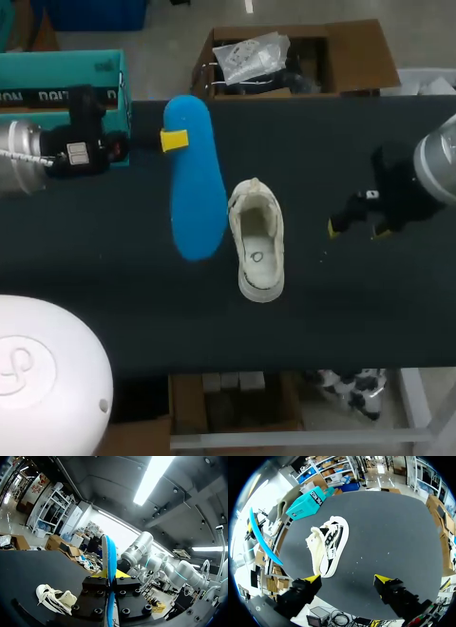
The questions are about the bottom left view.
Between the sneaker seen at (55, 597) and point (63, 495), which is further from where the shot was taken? Point (63, 495).
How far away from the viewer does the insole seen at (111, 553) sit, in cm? Roughly 10.0 cm from the viewpoint.
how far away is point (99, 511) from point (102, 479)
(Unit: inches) Roughly 93.7 in in a straight line.
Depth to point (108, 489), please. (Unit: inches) I'd estimate 139.0 in.
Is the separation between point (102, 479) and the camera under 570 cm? Yes
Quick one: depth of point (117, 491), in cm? About 334.2 cm.
